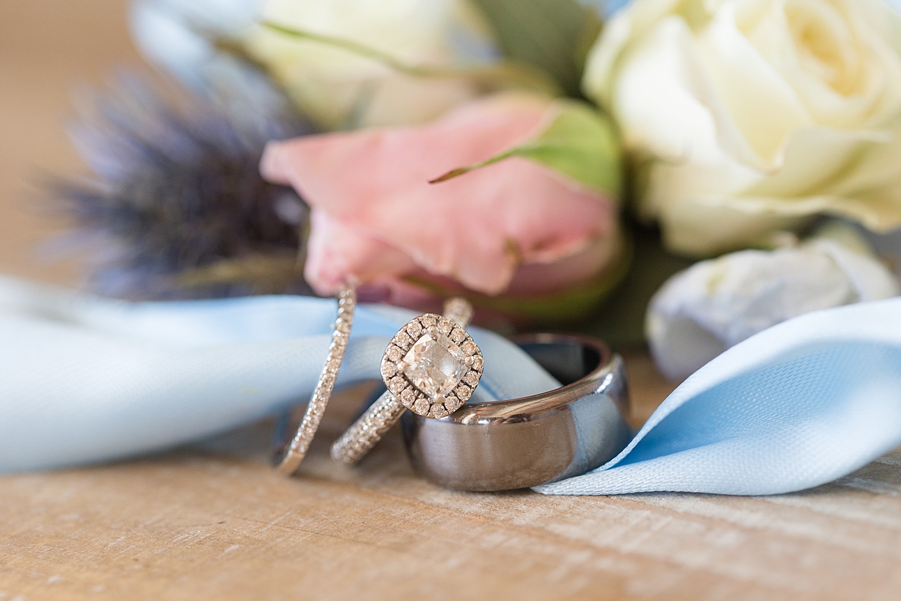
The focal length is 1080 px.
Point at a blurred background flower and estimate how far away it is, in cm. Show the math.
Pixel: (456, 214)
Endpoints: (264, 173), (621, 238)
Span in pixels = √((621 - 264)² + (238 - 173)²) = 363 px
Real span ≈ 4.2 cm
Distance from the camera = focal length · real span / span in pixels = 1080 · 4.2 / 363 = 12.5 cm
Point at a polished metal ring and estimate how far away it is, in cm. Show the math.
Pixel: (530, 424)
Endpoints: (418, 471), (625, 384)
Span in pixels = √((625 - 418)² + (471 - 384)²) = 225 px
Real span ≈ 2.3 cm
Distance from the camera = focal length · real span / span in pixels = 1080 · 2.3 / 225 = 11.0 cm
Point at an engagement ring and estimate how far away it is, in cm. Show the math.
Pixel: (420, 377)
Endpoints: (342, 460), (470, 305)
Span in pixels = √((470 - 342)² + (460 - 305)²) = 201 px
Real span ≈ 2.1 cm
Distance from the camera = focal length · real span / span in pixels = 1080 · 2.1 / 201 = 11.3 cm
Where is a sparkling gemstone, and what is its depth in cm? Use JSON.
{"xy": [435, 364], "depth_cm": 11.1}
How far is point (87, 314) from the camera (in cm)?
16.2
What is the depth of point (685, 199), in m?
0.13
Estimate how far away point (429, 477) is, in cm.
11.5
